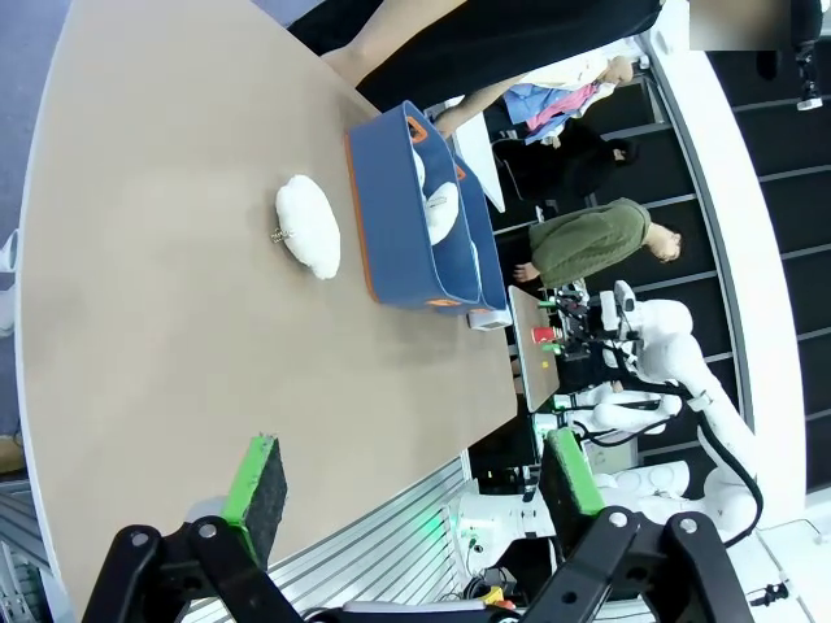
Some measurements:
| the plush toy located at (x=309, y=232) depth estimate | 447 mm |
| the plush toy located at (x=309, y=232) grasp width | 57 mm |
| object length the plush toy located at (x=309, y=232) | 94 mm |
